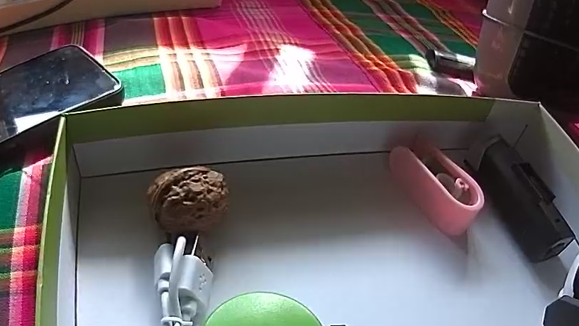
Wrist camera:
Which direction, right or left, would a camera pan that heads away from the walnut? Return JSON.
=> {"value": "right"}
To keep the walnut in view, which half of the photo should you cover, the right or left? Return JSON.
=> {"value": "right"}
